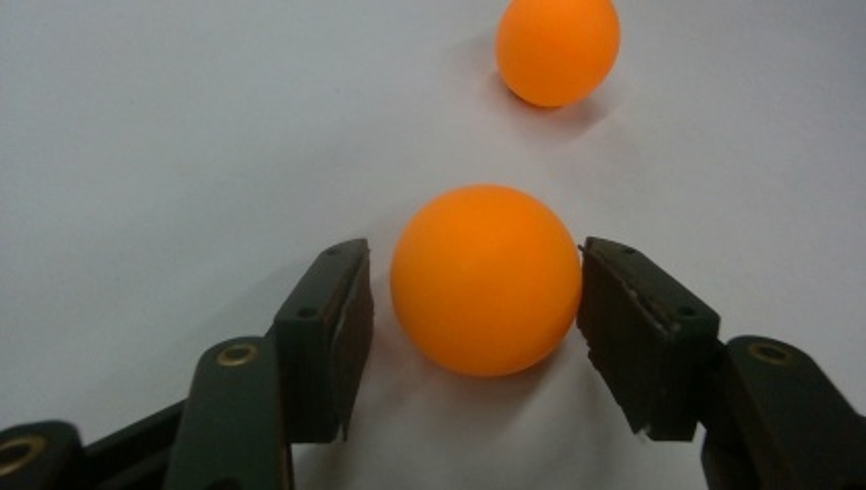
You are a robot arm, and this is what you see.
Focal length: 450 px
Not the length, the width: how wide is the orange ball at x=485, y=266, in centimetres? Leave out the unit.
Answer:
3.3
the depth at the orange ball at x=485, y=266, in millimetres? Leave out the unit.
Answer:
79
